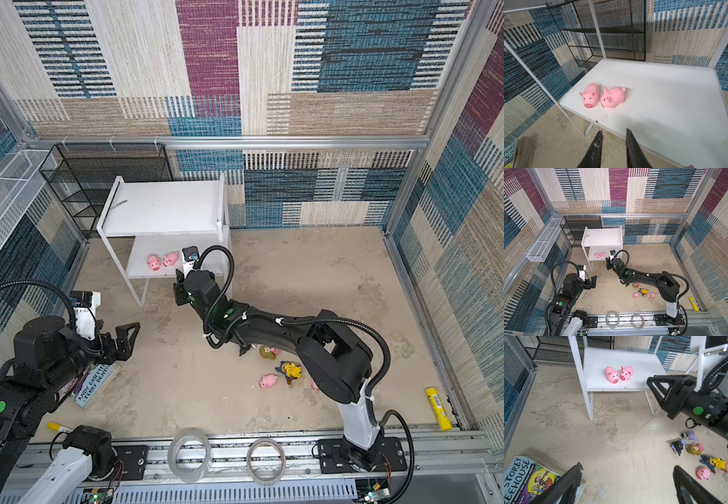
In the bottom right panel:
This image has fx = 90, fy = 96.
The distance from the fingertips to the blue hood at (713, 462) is 43 centimetres.
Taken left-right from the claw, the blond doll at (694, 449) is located 27 centimetres to the right.
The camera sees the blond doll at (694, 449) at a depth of 37 centimetres.
